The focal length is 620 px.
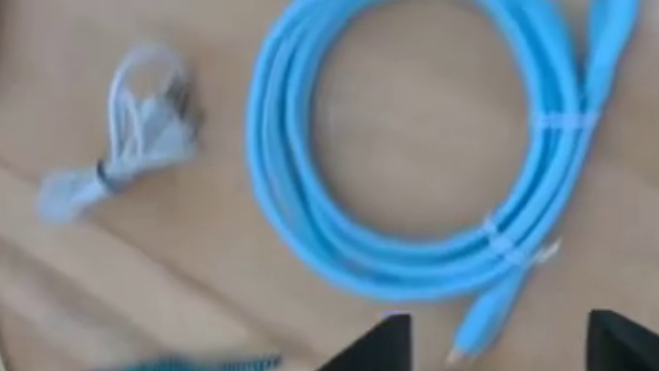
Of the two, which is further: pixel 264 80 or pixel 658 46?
pixel 264 80

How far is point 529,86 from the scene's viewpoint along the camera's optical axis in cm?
20.2

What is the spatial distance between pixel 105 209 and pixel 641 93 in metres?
0.269

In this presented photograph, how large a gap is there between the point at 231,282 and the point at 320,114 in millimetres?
99

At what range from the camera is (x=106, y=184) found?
311mm

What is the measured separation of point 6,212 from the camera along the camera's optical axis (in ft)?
1.262

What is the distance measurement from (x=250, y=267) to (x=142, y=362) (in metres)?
0.101

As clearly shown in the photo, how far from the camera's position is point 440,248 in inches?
9.21

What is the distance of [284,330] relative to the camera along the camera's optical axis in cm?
29.8

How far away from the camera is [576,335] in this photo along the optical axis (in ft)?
0.740

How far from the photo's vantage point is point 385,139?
9.97 inches

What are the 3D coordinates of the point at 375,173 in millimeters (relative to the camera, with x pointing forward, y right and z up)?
(258, 20, 5)

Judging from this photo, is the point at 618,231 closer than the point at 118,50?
Yes

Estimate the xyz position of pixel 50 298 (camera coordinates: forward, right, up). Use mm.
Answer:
(381, -159, -66)

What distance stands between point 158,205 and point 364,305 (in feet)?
0.394

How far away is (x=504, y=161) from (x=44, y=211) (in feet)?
0.772

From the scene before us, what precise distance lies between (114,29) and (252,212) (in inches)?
4.33

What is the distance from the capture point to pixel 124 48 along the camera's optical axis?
12.42 inches

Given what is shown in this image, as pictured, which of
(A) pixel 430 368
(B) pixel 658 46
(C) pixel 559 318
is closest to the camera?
(B) pixel 658 46

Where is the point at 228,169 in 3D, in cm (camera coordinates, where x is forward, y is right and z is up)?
(29.7, -4.5, 0.7)

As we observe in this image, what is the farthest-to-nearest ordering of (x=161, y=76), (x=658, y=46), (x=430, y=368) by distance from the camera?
(x=161, y=76) > (x=430, y=368) > (x=658, y=46)

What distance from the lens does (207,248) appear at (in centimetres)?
31.3

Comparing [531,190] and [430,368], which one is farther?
[430,368]
